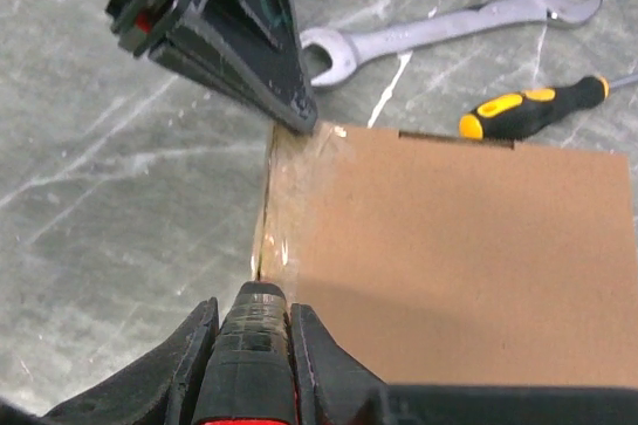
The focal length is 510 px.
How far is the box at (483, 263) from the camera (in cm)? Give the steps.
Physical size ≈ 18.4 cm
Edge pixels: (255, 244), (637, 277)
Size in pixels = √((637 - 255)² + (277 - 244)²) = 383 px
Distance = focal length × physical size / size in pixels = 510 × 18.4 / 383 = 24.5 cm
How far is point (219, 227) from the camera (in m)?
0.30
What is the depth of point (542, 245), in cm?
24.4
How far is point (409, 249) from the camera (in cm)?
24.0
